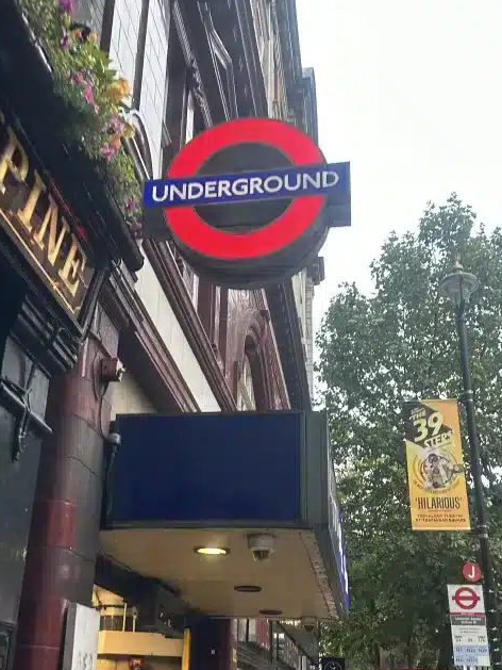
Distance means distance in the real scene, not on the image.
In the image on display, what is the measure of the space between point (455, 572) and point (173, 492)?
52.2ft

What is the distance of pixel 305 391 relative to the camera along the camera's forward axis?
78.9 feet

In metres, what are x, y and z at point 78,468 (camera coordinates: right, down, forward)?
(-1.25, 0.96, 5.55)

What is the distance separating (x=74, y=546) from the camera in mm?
5364

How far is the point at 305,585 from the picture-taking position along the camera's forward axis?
826 cm

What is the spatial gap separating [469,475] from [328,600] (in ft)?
43.8

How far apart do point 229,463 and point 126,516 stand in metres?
0.91

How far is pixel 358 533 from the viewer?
842 inches

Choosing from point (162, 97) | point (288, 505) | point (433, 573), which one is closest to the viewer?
point (288, 505)

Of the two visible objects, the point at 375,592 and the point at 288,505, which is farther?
the point at 375,592

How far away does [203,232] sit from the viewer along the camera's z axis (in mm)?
6391

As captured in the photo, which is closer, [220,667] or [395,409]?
[220,667]

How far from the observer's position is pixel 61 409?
18.3ft

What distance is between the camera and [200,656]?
10289 mm

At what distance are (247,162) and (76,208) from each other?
2.05 metres

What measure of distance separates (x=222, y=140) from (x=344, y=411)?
17.8 metres

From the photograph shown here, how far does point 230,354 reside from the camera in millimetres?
13526

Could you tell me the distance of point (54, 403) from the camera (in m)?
5.62

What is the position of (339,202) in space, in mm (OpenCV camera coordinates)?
(689, -1021, 6205)

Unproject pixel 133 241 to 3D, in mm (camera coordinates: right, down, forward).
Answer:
(-912, -720, 6097)

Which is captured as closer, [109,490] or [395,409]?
[109,490]

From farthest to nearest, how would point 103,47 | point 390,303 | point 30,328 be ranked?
point 390,303 → point 103,47 → point 30,328

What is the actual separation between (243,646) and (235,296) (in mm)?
6001
